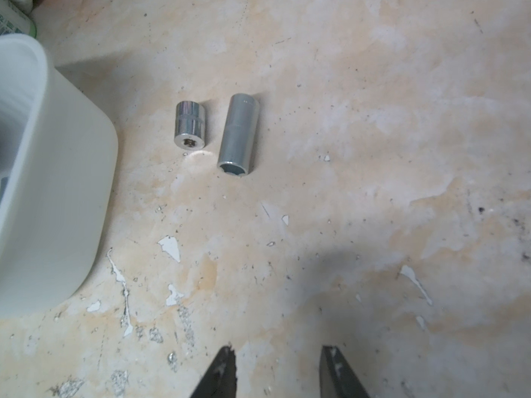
<question>Vertical offset of the longer plain socket at (242, 114) w.r.t. gripper axis, tool frame. (in centimetres)</question>
<answer>7.1 centimeters up.</answer>
<question>Distance from the jaw tips to the longer plain socket at (242, 114) along the approach axis? (in centimetres)</question>
<answer>About 10.4 centimeters.</answer>
<question>After going 7.3 centimeters forward, am I still short of the short socket at (190, 126)? Answer yes or no.</question>
<answer>Yes.</answer>
<question>How far should you strafe to line up with the longer plain socket at (242, 114)? (in centimetres)</question>
<answer>1.8 centimeters left.</answer>
